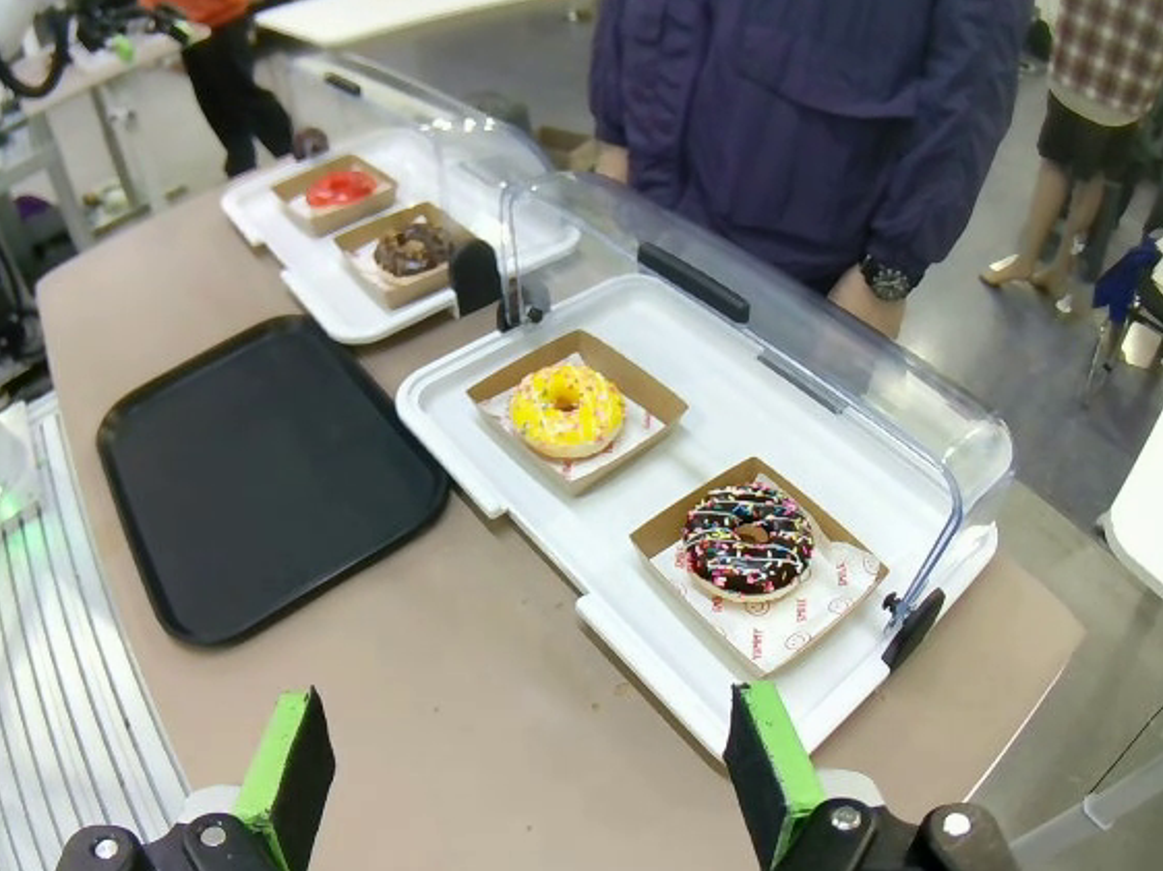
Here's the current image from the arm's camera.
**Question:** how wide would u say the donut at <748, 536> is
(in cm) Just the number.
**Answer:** 9.2

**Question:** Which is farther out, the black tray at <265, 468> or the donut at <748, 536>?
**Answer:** black tray

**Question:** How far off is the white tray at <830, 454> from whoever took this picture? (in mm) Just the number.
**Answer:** 608

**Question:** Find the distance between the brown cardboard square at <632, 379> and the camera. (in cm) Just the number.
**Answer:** 64.9

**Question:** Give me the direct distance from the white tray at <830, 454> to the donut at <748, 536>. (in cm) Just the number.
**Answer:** 14.9

